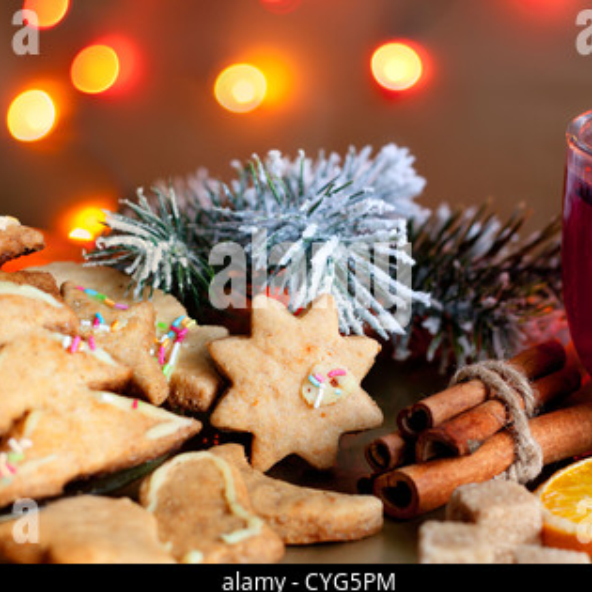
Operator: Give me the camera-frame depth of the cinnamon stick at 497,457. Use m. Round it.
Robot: Roughly 0.46 metres
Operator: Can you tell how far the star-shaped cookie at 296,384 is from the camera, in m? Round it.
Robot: Roughly 0.47 metres
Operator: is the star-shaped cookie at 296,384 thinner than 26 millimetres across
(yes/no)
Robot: No
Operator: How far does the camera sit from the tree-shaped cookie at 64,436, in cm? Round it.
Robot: Roughly 43 centimetres
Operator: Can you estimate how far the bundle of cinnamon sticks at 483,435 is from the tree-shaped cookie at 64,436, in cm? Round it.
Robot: Roughly 13 centimetres
